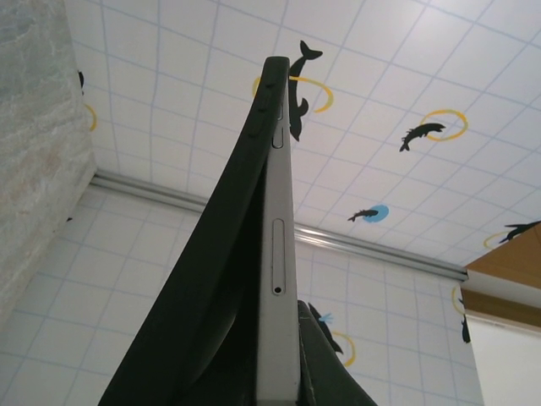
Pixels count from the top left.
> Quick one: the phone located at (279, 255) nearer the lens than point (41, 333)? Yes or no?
Yes.
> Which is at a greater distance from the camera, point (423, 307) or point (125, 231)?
Of point (423, 307) and point (125, 231), the one with the larger depth is point (423, 307).
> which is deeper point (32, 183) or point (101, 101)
Measured from the camera, the farther of point (32, 183) and point (101, 101) is point (101, 101).
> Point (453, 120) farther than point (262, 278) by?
From the viewpoint, point (453, 120) is farther than point (262, 278) by approximately 45.7 centimetres.
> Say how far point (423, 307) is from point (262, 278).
The real-world distance between point (423, 307) and point (262, 278) is approximately 86.4 centimetres.
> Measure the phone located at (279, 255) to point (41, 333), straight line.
Taking depth into account, the phone located at (279, 255) and point (41, 333) are 65.7 centimetres apart.
